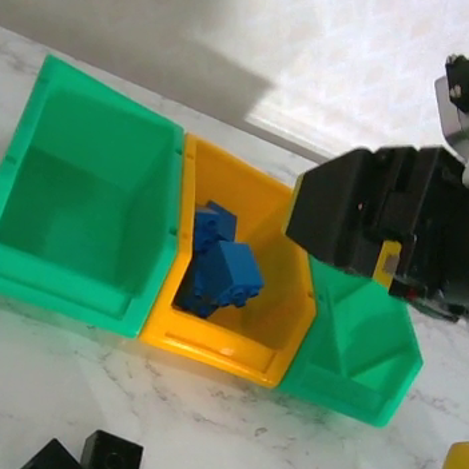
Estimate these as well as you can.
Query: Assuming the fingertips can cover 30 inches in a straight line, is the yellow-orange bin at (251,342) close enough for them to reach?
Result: yes
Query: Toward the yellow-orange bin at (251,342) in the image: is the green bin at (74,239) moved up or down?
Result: down
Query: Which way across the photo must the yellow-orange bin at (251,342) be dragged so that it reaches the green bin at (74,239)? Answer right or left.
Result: left
